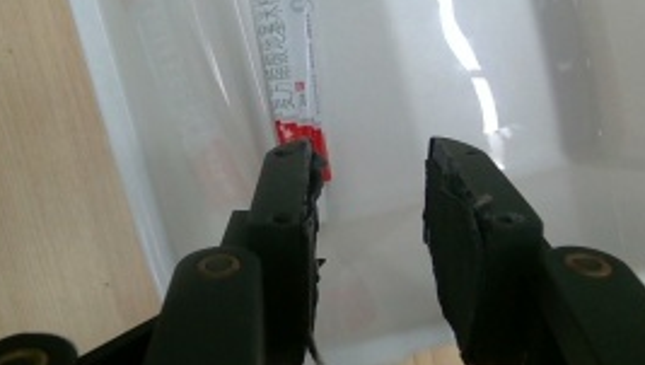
Question: Guess how far point (602,334) is from the lens. [centimetres]
Answer: 6.0

Question: Depth estimate for the slim sachet near (288,35), please. [centimetres]
Answer: 23.9

Question: depth of point (138,13)
[centimetres]
Answer: 24.6

